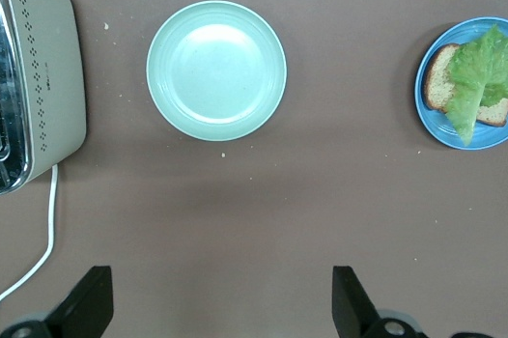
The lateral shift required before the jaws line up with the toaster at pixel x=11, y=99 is 23 cm to the left.
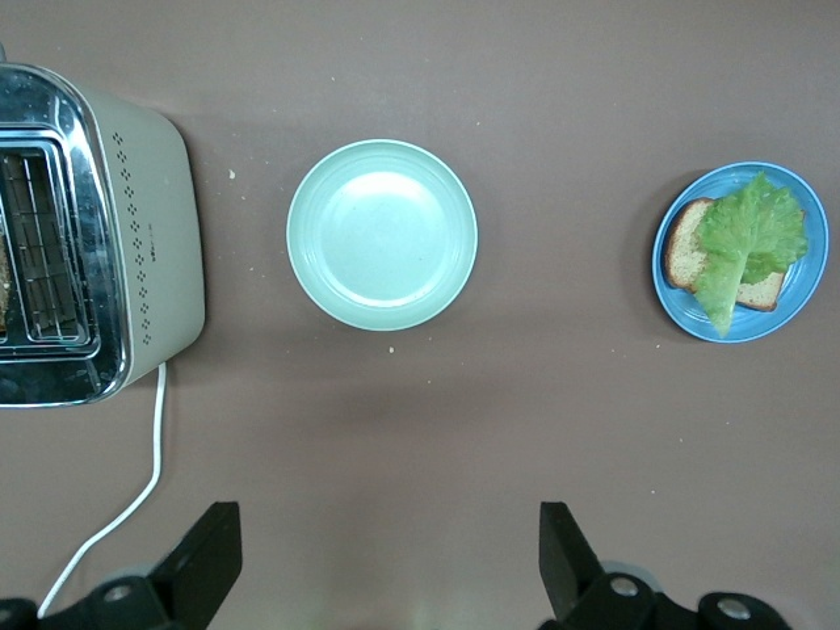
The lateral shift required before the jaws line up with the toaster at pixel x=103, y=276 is 23 cm to the left.
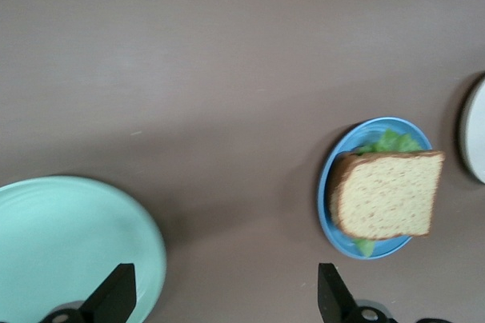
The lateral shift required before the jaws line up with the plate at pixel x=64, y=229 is 17 cm to the left.
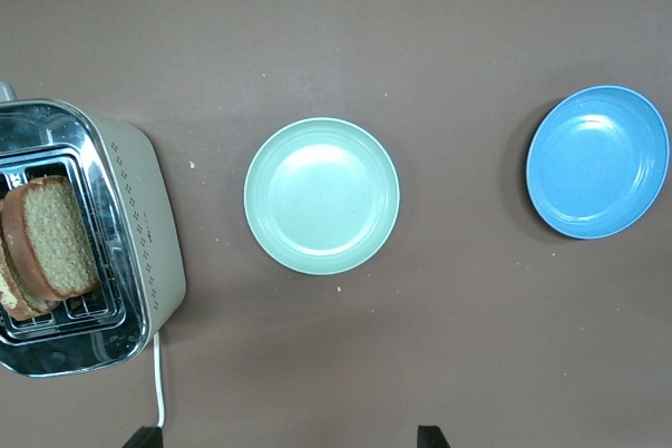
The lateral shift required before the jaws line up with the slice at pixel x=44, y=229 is 22 cm to the left.
